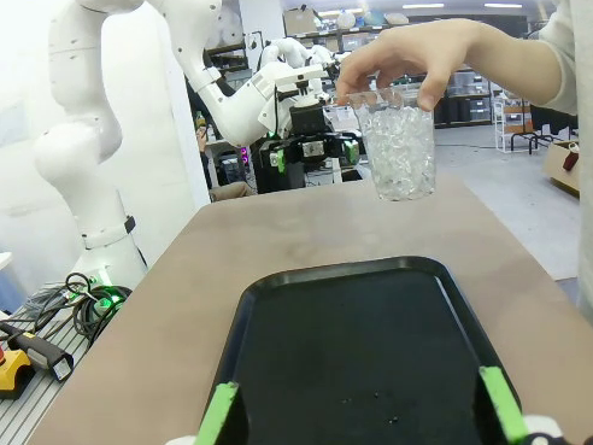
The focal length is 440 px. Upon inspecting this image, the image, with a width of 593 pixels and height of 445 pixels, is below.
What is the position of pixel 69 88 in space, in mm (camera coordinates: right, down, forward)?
(-443, -265, 754)

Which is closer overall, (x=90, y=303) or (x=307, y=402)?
(x=307, y=402)

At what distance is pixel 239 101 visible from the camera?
0.770m

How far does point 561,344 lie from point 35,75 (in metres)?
2.330

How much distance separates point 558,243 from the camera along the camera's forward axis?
239.6 cm

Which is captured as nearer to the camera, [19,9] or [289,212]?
[289,212]

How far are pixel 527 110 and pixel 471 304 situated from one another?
4.773 metres

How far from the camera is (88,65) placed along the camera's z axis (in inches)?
30.00

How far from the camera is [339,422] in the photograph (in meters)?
0.340

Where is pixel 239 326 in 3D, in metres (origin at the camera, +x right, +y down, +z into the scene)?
(-0.067, 0.120, 0.499)

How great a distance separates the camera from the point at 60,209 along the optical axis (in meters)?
2.089

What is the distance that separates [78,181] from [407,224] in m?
0.617

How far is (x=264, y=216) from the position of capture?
2.934 ft

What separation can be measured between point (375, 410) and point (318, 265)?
30.5 centimetres

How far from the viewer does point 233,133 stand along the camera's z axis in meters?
0.784

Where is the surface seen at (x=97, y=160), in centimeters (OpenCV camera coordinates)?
(-40.1, -12.7, 82.0)

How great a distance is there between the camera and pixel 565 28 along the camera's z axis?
0.411 m

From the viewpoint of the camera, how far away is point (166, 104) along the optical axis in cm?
184.9

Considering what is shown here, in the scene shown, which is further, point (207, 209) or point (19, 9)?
point (19, 9)

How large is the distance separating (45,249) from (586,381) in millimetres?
2493

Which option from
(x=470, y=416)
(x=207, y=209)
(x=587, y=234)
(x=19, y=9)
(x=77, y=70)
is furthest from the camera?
(x=19, y=9)

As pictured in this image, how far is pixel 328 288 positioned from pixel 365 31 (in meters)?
5.692

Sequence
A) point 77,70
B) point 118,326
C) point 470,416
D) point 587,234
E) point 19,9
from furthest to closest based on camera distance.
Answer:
point 19,9
point 77,70
point 118,326
point 587,234
point 470,416
